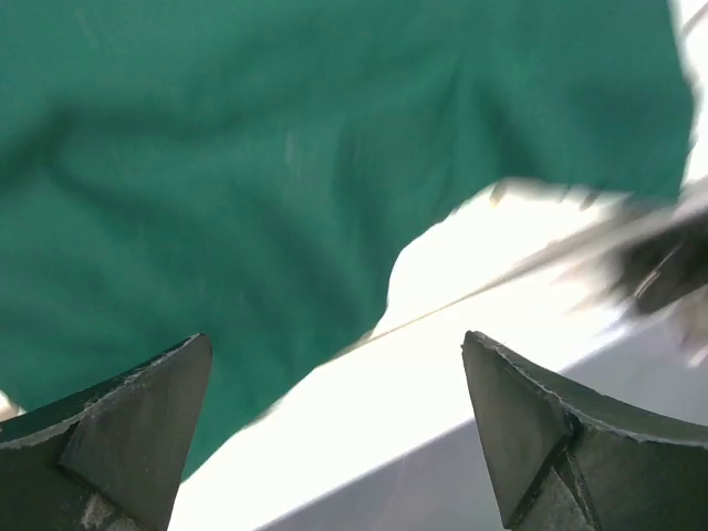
Could you figure out which of pixel 280,497 and pixel 604,199 is farther away? Format: JSON
Answer:
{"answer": "pixel 604,199"}
What depth would a depth sensor at the camera report for pixel 489,376 in cm? Roughly is fine. Format: JSON
Answer:
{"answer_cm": 12}
Distance from camera: which is greater, pixel 379,72 or pixel 575,103? Format: JSON
Answer:
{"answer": "pixel 575,103"}
camera to pixel 592,164 distance pls
Use cm. Roughly is fine. Format: JSON
Answer:
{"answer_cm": 36}
